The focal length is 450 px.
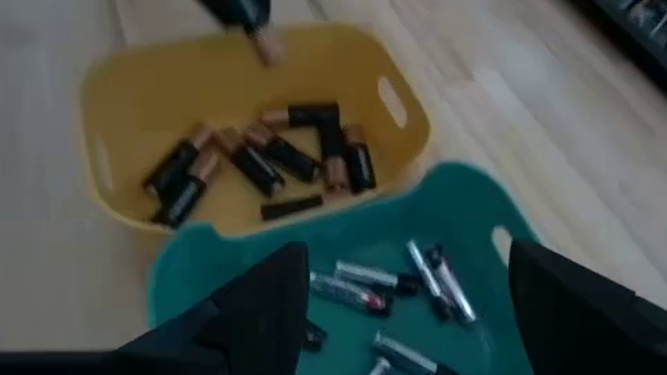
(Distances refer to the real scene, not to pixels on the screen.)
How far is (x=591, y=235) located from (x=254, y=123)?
0.214m

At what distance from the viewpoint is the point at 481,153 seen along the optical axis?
291mm

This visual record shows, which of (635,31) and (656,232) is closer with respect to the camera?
(656,232)

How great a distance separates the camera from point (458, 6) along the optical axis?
382 mm

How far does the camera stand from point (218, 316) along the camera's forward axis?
71mm

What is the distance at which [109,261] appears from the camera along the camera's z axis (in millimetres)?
220

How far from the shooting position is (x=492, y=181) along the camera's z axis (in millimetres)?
202

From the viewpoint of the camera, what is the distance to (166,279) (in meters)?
0.168

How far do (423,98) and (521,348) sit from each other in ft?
0.584

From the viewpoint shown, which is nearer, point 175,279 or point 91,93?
point 175,279

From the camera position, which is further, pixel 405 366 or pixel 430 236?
pixel 430 236

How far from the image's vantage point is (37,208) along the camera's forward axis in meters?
0.231

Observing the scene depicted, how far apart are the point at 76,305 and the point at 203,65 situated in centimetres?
12.8

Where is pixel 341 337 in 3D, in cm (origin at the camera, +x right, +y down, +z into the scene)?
(0.4, 7.0, 21.1)

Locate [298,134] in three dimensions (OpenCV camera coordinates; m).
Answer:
(-0.021, -0.032, 0.274)

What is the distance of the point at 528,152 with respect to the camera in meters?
0.297

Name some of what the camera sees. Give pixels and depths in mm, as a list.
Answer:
- teal tray (190, 283): 180 mm

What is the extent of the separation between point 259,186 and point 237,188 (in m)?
0.013
